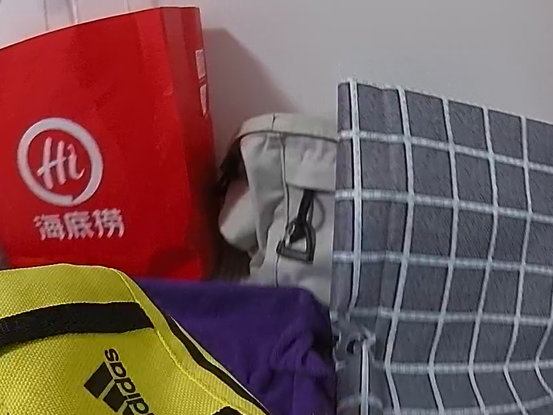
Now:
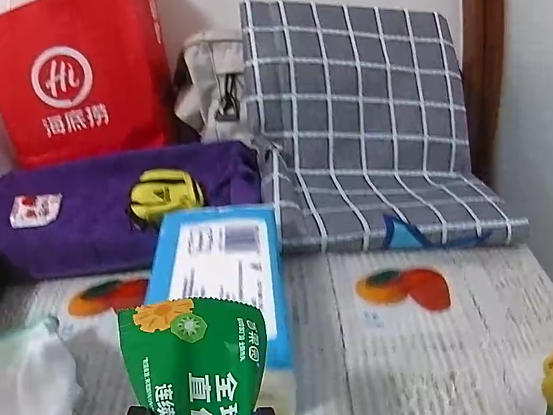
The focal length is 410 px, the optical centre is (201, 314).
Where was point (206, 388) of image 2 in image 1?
out of view
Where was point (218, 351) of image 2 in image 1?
out of view
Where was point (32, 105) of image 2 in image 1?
[19, 195]
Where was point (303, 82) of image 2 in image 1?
[421, 237]
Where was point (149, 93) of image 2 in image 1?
[185, 202]
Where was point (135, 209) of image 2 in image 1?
out of view
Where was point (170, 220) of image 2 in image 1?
out of view
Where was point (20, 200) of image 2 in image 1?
hidden
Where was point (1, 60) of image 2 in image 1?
out of view
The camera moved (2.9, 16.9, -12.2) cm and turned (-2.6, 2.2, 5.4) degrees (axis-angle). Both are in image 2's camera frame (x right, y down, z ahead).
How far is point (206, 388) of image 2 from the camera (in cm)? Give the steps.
Same point in image 1: out of view, so can't triangulate
Estimated depth ≈ 12.3 cm
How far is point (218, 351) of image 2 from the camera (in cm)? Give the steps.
Same point in image 1: out of view, so can't triangulate
Estimated depth ≈ 13.0 cm
